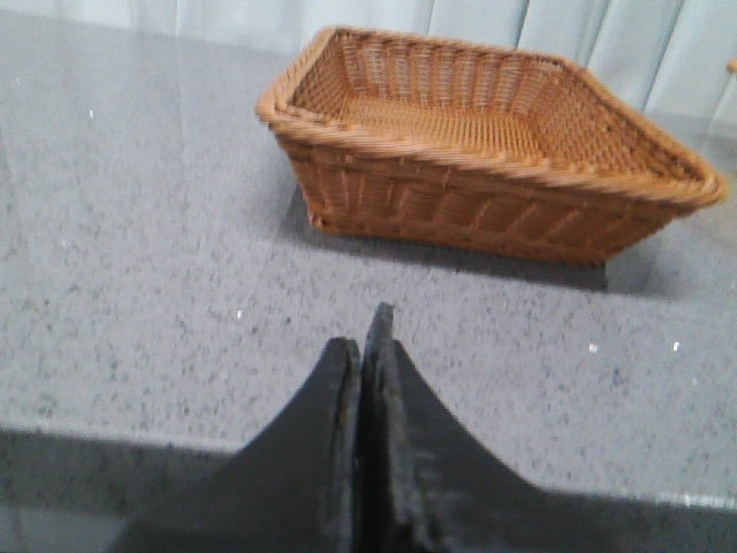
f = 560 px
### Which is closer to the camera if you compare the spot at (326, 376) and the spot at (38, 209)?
the spot at (326, 376)

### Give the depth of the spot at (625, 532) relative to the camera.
0.194 m

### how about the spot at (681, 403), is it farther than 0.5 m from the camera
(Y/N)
N

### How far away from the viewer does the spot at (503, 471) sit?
0.070 m

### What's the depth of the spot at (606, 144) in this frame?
0.398 m

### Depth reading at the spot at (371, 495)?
0.085 m

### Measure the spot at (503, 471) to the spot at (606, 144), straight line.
0.375 m

